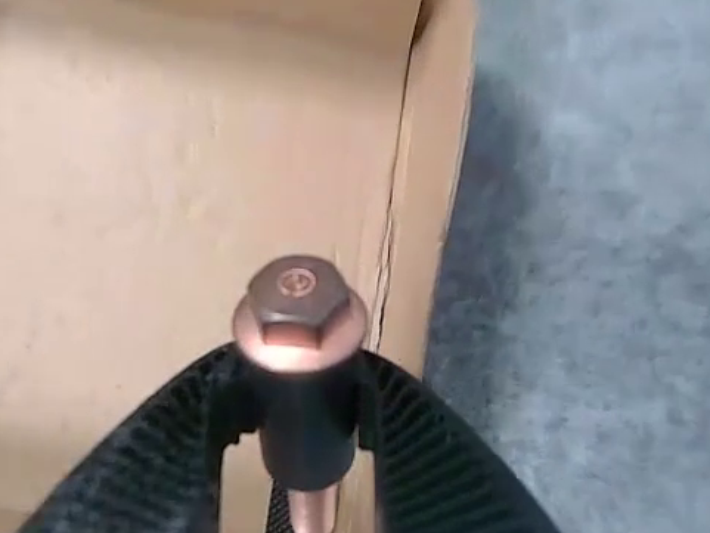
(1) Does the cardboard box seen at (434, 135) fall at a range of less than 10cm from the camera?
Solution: No
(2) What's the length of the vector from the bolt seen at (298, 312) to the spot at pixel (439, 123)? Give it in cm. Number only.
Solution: 10.5
